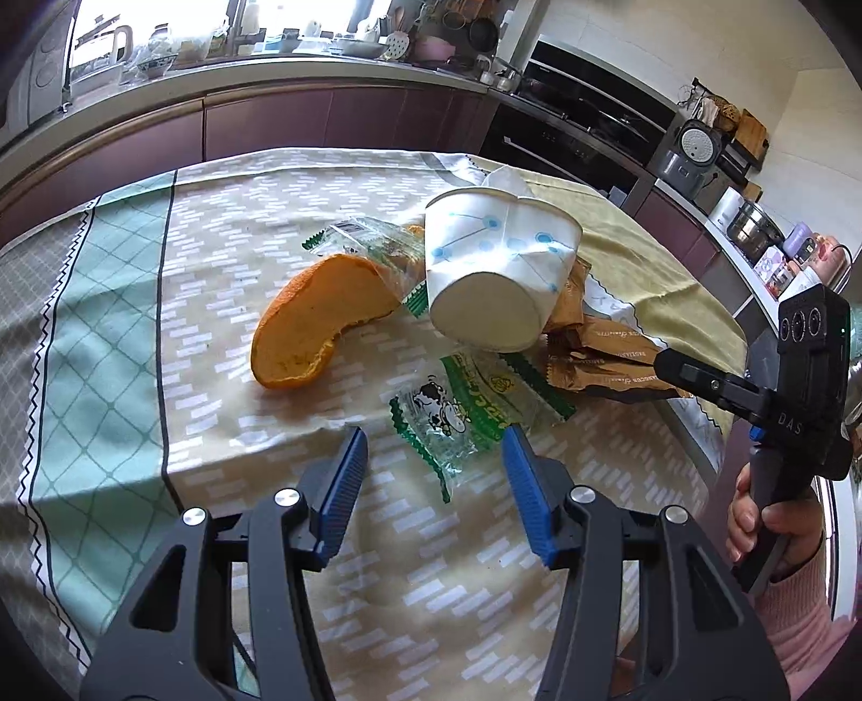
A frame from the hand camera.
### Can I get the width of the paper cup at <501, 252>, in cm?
I'd put it at 6.4 cm.

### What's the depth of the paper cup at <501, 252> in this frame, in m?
Maybe 0.142 m.

